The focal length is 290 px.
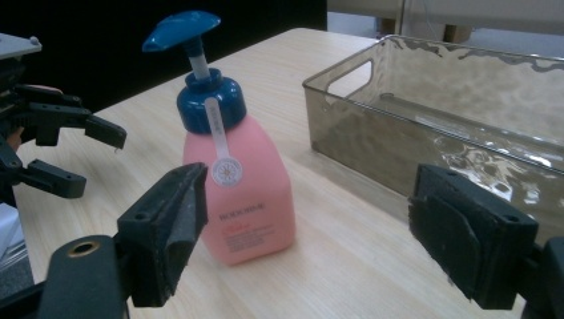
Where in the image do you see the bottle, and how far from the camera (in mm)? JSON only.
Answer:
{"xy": [246, 193], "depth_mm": 175}

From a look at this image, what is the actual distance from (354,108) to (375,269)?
124mm

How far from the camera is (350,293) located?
195 millimetres

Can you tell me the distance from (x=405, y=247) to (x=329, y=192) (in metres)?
0.080

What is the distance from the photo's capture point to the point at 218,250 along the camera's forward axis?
0.201 meters

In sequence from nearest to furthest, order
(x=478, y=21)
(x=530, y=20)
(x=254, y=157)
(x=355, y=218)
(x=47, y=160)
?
(x=254, y=157), (x=355, y=218), (x=47, y=160), (x=530, y=20), (x=478, y=21)

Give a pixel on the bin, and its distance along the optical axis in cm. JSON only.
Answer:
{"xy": [466, 100], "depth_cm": 31.5}

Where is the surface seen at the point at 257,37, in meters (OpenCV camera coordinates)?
(-0.109, -0.551, 1.308)

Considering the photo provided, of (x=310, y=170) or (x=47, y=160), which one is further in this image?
(x=47, y=160)

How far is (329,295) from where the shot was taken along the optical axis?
195 mm

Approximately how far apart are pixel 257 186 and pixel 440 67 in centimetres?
26.5

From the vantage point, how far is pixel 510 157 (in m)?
0.164

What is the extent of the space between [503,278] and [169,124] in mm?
407

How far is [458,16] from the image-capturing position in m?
1.470

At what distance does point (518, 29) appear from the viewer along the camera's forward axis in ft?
4.360

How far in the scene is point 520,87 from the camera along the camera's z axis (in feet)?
0.897

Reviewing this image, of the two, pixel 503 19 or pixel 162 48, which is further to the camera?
pixel 503 19

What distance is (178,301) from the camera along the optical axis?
20.6 cm

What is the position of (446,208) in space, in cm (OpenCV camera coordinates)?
(4.5, 1.3, 7.9)
